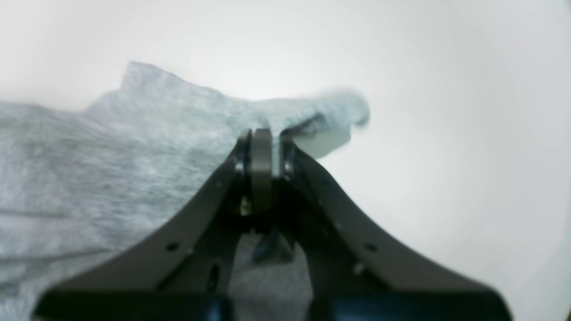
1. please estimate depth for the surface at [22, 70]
Approx. 6.5 inches.
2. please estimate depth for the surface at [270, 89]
Approx. 6.9 inches.
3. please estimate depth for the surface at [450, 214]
Approx. 6.9 inches.
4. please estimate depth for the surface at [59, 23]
Approx. 6.7 inches.
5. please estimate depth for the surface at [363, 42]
Approx. 7.1 inches.
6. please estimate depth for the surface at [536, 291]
Approx. 7.1 inches.
